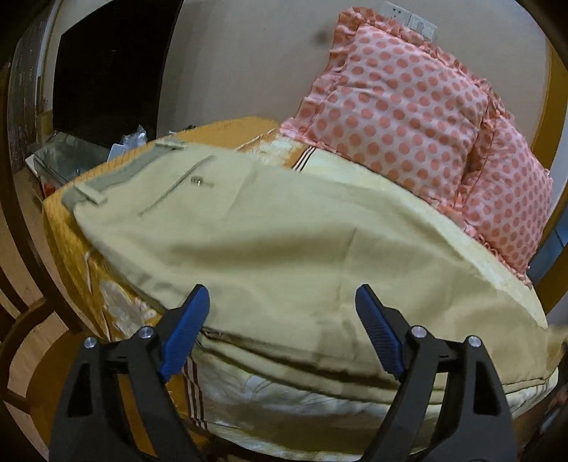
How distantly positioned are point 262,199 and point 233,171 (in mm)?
60

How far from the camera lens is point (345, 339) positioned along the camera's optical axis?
0.392 feet

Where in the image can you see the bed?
(75, 245)

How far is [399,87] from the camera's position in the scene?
1.223ft

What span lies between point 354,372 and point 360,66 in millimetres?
572

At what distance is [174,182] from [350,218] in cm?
17.2

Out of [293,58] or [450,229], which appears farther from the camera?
[293,58]

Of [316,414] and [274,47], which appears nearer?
[316,414]

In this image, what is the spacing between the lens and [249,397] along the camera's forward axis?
0.345ft

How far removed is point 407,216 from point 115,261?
1.047ft

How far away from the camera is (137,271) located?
0.365ft

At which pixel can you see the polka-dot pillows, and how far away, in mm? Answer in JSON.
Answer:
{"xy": [398, 117], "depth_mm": 397}

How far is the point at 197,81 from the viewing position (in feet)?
1.905

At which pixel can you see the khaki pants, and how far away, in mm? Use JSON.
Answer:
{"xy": [269, 245], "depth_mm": 155}

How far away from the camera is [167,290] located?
0.366 ft

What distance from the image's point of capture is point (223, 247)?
141 millimetres

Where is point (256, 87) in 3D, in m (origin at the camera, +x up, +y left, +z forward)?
(0.444, 0.079, 0.557)

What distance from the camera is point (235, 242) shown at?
0.146 m

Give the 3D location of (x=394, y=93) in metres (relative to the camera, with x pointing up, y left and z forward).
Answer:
(0.323, -0.261, 0.381)

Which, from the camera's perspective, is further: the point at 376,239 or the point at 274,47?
the point at 274,47
